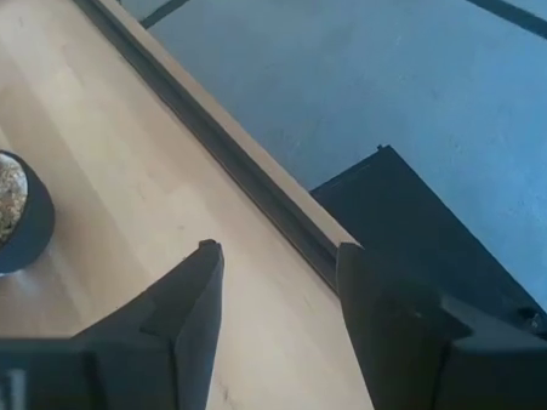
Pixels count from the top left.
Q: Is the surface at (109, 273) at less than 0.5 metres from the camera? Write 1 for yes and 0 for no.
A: 1
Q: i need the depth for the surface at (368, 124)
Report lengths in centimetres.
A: Approximately 137.2 centimetres.
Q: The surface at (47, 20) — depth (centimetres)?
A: Approximately 46.2 centimetres.
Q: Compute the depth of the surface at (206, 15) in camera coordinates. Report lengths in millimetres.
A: Approximately 1705 millimetres.
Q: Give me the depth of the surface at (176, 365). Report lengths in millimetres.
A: Approximately 61 millimetres.
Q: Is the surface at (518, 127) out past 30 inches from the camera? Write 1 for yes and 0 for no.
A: 1
